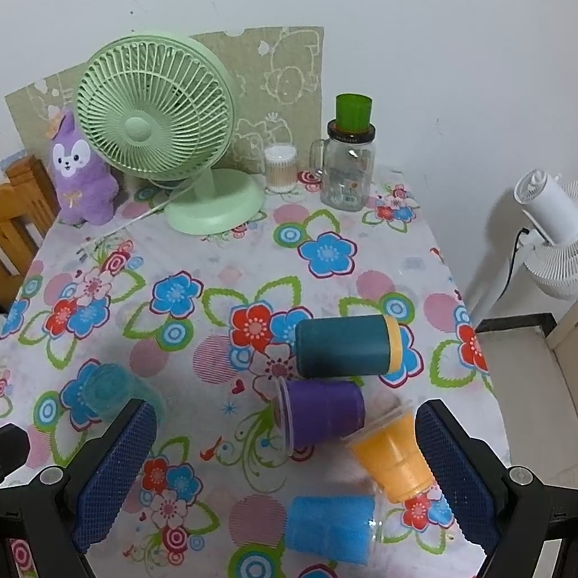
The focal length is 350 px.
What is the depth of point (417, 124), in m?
0.557
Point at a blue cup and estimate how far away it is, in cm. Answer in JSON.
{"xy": [329, 529], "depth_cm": 23.1}
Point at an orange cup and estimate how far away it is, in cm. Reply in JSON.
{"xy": [391, 457], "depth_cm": 27.3}
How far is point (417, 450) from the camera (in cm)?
26.9
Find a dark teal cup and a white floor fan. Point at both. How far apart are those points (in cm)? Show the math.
Dark teal cup: at (347, 347), depth: about 34.3 cm
White floor fan: at (567, 233), depth: about 51.2 cm
Difference in the image plane: about 54.5 cm
Depth difference = 51.2 - 34.3 = 16.9 cm
Straight-line distance = sqrt(difference in the image plane^2 + depth difference^2) = sqrt(54.5^2 + 16.9^2) = 57.1 cm
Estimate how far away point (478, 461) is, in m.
0.077
